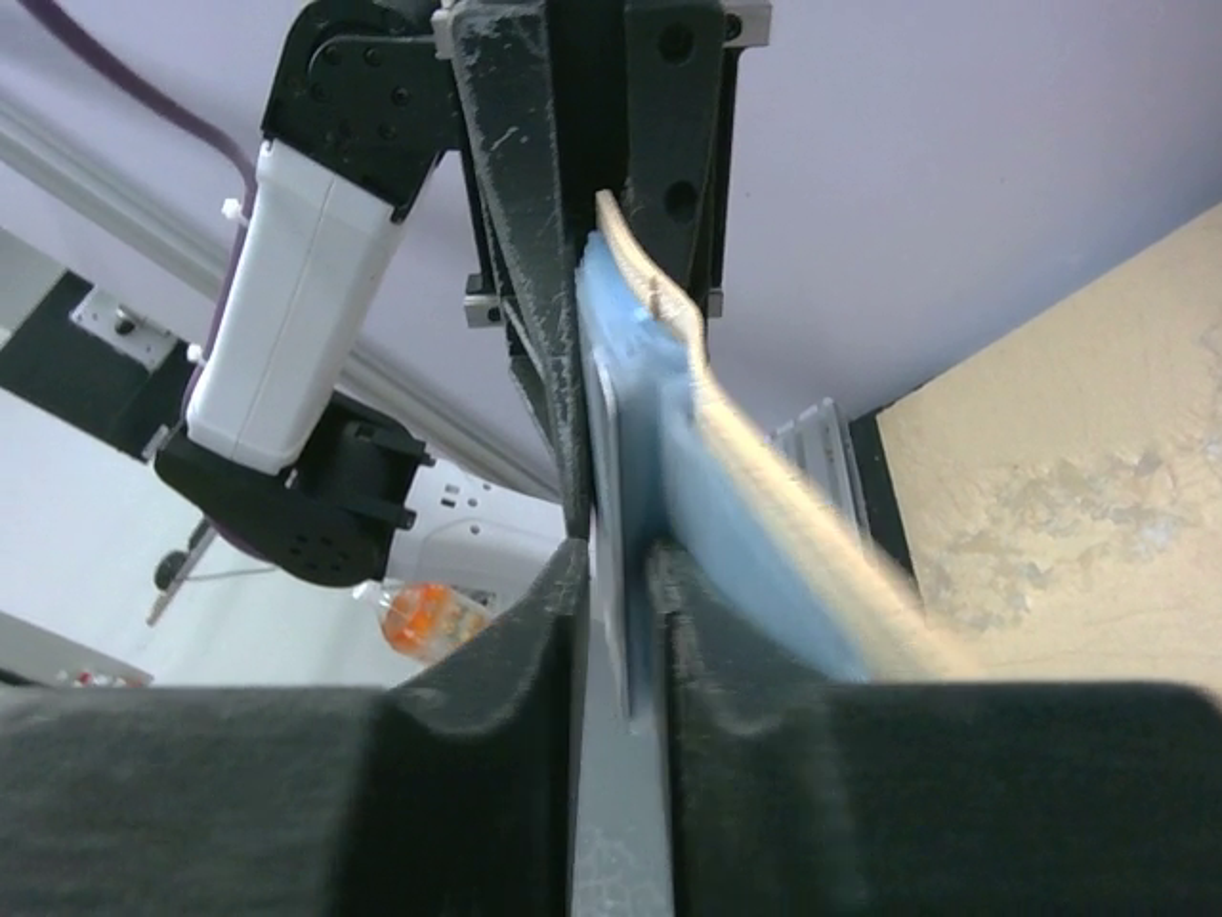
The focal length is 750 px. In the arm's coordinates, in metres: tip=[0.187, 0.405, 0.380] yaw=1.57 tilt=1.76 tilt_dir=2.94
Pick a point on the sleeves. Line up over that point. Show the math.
Sleeves: pixel (673, 449)
Going straight down, the gripper lands: below the image
Gap right in the image ≈ 0.029 m
Gap up in the image ≈ -0.012 m (measured parallel to the ground, though from here the point appears above the landing spot)
Image right, in the arm's axes = (cos(yaw), sin(yaw)) = (cos(1.57), sin(1.57)) = (0.001, 1.000)
Image up, in the arm's axes = (-sin(yaw), cos(yaw)) = (-1.000, 0.001)
Move = gap right * image right + gap up * image up = 0.029 * (0.001, 1.000) + (-0.012) * (-1.000, 0.001) = (0.012, 0.029) m
Target = tip + move = (0.187, 0.405) + (0.012, 0.029) = (0.199, 0.434) m
Distance to move = sqrt(0.012^2 + 0.029^2) = 0.031 m
Lined up already (within 0.02 m)? 0.031 >= 0.02, so no
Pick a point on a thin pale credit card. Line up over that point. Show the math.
Thin pale credit card: pixel (613, 478)
Going straight down, the gripper lands: below the image
Gap right in the image ≈ 0.017 m
Gap up in the image ≈ -0.008 m (measured parallel to the ground, though from here the point appears above the landing spot)
Image right, in the arm's axes = (cos(yaw), sin(yaw)) = (cos(1.57), sin(1.57)) = (0.001, 1.000)
Image up, in the arm's axes = (-sin(yaw), cos(yaw)) = (-1.000, 0.001)
Move = gap right * image right + gap up * image up = 0.017 * (0.001, 1.000) + (-0.008) * (-1.000, 0.001) = (0.008, 0.017) m
Target = tip + move = (0.187, 0.405) + (0.008, 0.017) = (0.195, 0.422) m
Distance to move = sqrt(0.008^2 + 0.017^2) = 0.019 m
Lined up already (within 0.02 m)? 0.019 < 0.02, so yes
